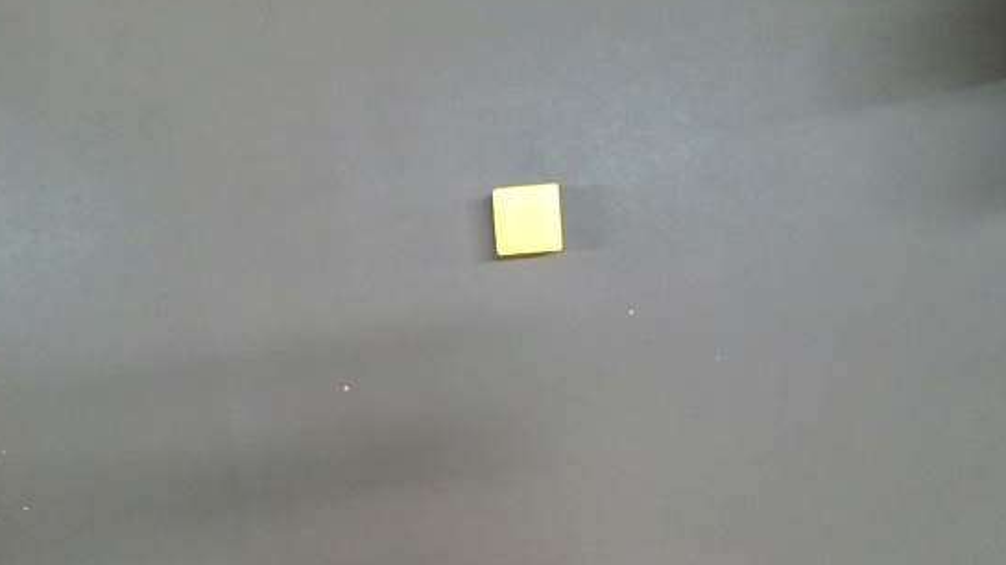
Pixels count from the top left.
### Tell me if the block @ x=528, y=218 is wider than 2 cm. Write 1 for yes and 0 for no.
1

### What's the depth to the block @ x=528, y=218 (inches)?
About 21.0 in from the camera.

